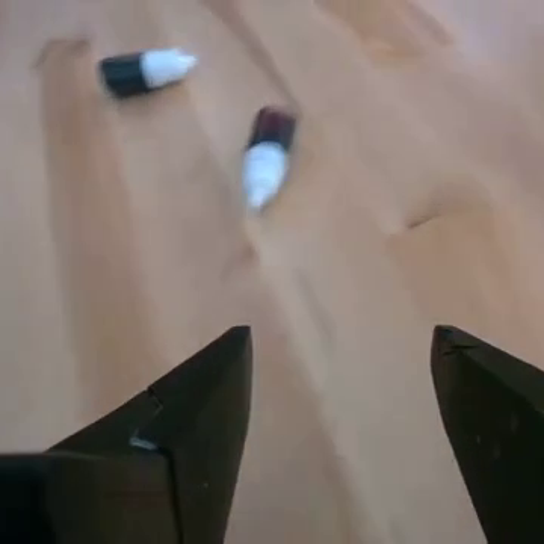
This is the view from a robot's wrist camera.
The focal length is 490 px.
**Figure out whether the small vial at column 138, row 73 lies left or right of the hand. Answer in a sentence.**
Aligning the TCP with the small vial at column 138, row 73 requires a shift to the left.

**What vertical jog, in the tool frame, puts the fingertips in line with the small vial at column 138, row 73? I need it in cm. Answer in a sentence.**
The gripper's vertical error to the small vial at column 138, row 73, expressed in its own frame, is 6.1 centimeters up.

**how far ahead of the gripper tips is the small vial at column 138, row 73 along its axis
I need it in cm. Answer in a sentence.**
In the gripper's forward direction, the gap from the tips to the small vial at column 138, row 73 measures 17.3 centimeters.

